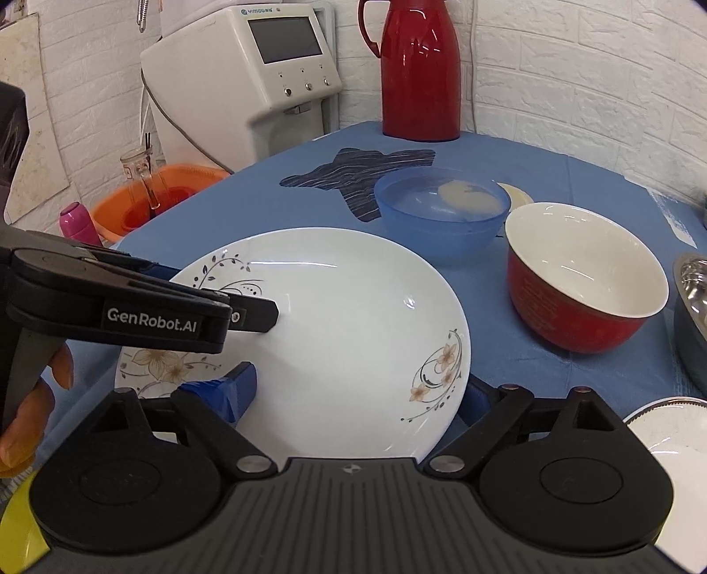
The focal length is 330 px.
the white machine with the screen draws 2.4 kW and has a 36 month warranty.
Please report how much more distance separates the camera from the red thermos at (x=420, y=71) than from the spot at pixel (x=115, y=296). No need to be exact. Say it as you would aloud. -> thirty-five centimetres
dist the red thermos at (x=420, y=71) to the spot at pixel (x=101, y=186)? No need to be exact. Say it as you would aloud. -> eighty-five centimetres
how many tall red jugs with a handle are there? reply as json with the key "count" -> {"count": 1}
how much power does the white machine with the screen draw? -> 2.4 kW
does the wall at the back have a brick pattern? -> yes, it does
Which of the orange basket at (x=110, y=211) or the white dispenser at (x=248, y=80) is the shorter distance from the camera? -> the white dispenser
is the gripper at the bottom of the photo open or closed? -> open, fingers spread apart
